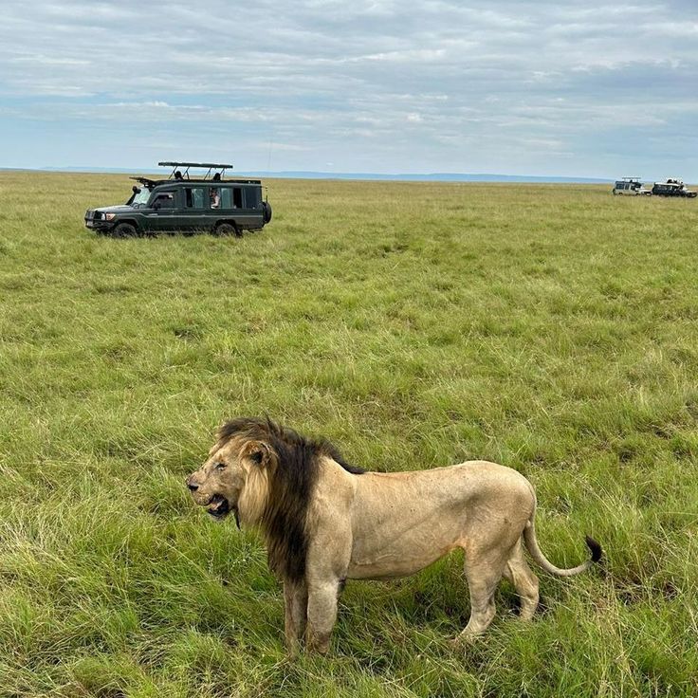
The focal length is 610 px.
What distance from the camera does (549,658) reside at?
2639mm

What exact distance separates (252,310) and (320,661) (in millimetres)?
7276

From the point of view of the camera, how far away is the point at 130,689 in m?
2.56

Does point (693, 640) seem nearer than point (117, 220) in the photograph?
Yes

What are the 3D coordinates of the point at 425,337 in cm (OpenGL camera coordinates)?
(102, 16, -821)

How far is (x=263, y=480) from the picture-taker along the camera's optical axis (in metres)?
2.53

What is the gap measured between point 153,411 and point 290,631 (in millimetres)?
3237

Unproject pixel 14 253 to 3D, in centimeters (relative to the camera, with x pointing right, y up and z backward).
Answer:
(-751, 214, -1378)

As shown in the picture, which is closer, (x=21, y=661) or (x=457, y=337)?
(x=21, y=661)

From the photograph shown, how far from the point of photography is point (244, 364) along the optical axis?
6.99 meters

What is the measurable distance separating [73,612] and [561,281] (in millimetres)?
10736

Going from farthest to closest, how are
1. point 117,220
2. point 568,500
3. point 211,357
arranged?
point 117,220 > point 211,357 > point 568,500

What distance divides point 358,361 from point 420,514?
14.3ft

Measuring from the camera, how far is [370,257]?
15250 millimetres

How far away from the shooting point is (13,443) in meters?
4.81

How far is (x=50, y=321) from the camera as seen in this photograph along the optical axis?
8.72 meters

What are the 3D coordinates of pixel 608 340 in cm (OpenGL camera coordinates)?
(337, 10, -798)

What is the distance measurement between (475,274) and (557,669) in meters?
10.9

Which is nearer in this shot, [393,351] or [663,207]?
[393,351]

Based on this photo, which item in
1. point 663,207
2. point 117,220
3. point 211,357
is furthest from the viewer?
point 663,207

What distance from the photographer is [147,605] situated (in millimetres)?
3158

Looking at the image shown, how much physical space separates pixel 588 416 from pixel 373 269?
843cm

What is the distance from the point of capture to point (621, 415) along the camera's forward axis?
215 inches
